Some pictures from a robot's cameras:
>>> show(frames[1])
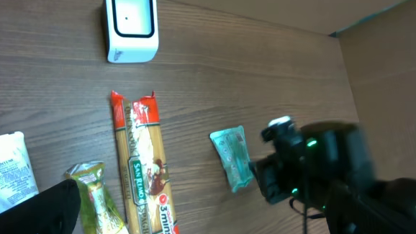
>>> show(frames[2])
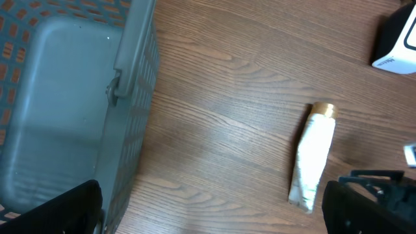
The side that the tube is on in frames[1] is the left.
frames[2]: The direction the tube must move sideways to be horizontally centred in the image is left.
